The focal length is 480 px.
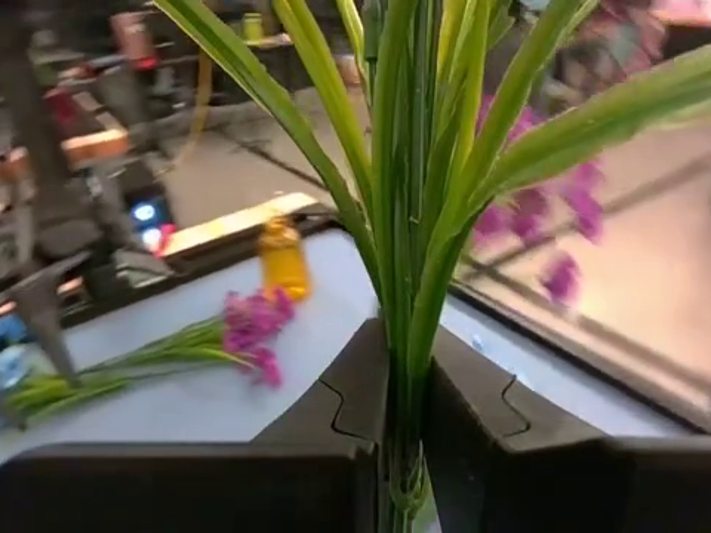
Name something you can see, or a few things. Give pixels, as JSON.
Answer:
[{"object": "long leaves", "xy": [338, 104]}]

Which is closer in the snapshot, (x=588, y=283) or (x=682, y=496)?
(x=682, y=496)

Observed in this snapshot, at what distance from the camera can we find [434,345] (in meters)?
0.090

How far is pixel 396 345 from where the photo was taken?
0.304 ft

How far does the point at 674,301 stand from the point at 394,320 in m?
2.277

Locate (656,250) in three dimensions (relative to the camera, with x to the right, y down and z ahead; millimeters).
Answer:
(1468, -76, 2294)

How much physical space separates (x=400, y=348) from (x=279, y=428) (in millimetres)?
37

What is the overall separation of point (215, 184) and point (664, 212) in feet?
9.103

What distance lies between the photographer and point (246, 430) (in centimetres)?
47.1

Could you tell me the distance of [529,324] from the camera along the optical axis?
0.556m

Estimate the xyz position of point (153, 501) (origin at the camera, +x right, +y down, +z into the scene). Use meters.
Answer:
(-0.014, 0.017, 0.034)

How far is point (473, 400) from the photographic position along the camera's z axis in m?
0.069

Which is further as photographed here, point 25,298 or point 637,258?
point 637,258

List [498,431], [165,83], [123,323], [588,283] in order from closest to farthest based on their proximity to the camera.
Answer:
[498,431], [123,323], [588,283], [165,83]

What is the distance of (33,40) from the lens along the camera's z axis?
51.5 centimetres

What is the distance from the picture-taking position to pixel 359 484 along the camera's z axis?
0.035 metres

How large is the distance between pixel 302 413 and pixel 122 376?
55.1cm

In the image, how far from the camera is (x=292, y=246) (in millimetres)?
625
